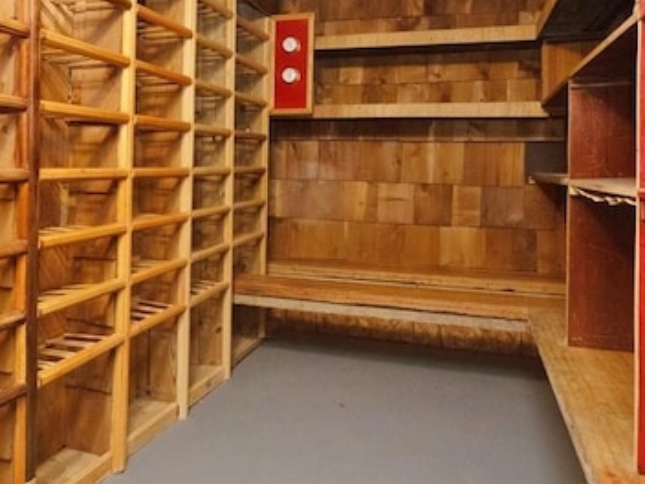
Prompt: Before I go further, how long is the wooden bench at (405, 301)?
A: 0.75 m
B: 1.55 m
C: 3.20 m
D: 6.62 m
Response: B

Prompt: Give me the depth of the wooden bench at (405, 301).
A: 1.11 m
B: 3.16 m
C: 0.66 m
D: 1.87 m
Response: B

